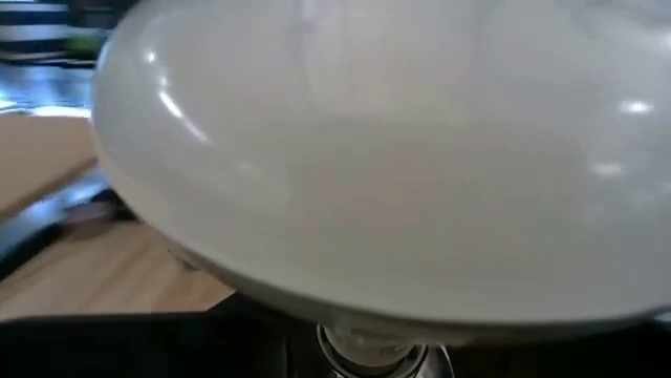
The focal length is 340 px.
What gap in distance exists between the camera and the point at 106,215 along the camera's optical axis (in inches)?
23.79

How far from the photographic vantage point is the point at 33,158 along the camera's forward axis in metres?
0.701

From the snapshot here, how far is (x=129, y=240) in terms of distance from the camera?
1.934 feet

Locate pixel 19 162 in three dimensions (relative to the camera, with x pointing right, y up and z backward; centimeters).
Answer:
(-64.5, 6.1, -67.9)

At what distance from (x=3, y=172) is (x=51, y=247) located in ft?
0.694

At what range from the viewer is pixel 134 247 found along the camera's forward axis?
0.575 meters

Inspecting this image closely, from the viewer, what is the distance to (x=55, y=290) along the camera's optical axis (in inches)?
19.09

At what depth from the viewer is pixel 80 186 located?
2.220 ft

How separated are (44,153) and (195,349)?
923mm

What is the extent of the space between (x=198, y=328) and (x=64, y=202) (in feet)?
2.552

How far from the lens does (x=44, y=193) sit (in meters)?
0.600

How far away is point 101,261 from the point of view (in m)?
0.541

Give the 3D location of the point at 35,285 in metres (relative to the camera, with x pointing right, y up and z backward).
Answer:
(-0.446, -0.136, -0.494)

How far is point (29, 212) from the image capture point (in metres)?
0.578

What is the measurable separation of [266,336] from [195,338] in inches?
0.51

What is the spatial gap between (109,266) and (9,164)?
1.209 feet

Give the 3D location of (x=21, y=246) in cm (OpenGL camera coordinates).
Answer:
(-51.3, -8.7, -54.3)

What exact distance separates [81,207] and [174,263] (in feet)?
0.746
